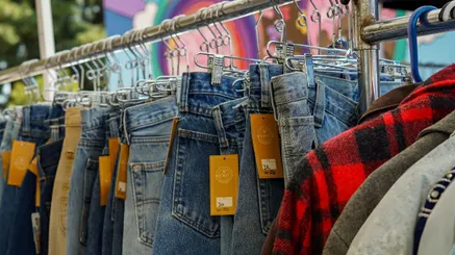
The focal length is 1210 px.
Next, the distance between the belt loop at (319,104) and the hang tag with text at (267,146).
The distance is about 0.11 m.
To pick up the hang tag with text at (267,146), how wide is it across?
0.04 m, roughly.
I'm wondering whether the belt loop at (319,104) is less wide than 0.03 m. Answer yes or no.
yes
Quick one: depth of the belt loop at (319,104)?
I'd say 1.91 m.
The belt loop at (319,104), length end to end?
My estimate is 0.07 m.
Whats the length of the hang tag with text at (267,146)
Around 0.10 m long.
